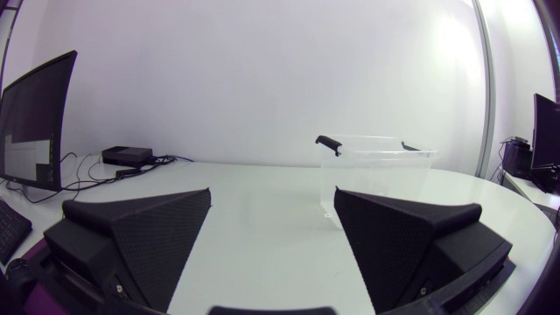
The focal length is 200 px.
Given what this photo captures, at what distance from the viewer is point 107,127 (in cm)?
76.5

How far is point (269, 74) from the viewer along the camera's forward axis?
73.5 cm

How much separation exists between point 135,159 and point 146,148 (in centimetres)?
11.4

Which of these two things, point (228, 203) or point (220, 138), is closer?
point (228, 203)

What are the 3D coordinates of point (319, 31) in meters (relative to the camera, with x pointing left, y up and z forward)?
(-0.193, 0.445, 0.693)

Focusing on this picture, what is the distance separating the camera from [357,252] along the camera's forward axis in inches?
2.94

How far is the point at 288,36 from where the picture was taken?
0.698 meters

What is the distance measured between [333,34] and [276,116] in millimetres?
418

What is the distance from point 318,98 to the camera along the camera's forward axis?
29.74 inches

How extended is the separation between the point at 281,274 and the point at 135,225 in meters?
0.285

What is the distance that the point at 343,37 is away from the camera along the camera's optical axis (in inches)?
27.42

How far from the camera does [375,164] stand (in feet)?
1.087

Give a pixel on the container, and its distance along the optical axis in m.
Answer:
(385, 176), 0.349 m

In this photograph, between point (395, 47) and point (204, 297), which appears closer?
point (204, 297)

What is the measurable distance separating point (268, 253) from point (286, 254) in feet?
0.106

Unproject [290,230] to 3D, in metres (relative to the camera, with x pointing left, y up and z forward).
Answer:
(-0.038, -0.181, 0.380)

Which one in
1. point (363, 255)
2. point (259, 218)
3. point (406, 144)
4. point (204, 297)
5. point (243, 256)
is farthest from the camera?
point (406, 144)

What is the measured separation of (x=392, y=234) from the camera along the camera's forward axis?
0.176 feet
